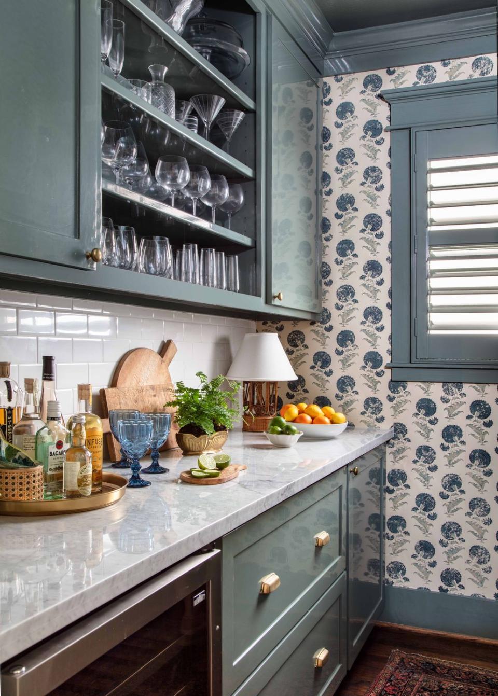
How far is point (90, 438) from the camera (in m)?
1.509
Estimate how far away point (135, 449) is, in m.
1.670
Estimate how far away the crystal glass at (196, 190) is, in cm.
209.8
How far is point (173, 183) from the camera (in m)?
1.950
